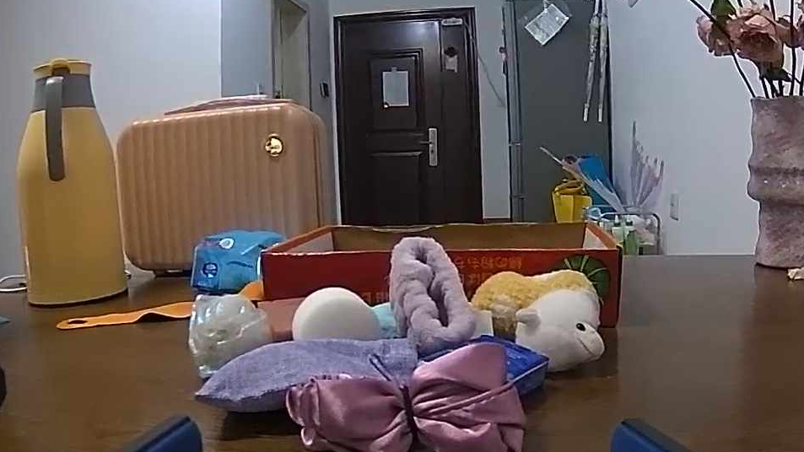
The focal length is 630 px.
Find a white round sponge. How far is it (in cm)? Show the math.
Position in the image: (333, 314)
Edge pixels: (294, 313), (373, 313)
Size in pixels = 373 - 294 = 79 px
Real size: about 5.5 cm
Distance = focal length * real size / size in pixels = 630 * 5.5 / 79 = 43.9 cm
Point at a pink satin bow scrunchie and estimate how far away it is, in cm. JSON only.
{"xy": [416, 410], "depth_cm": 30.7}
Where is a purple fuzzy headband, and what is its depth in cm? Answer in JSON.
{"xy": [433, 296], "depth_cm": 44.0}
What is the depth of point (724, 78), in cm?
151.5
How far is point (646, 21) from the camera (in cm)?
226.5
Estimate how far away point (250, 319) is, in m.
0.436
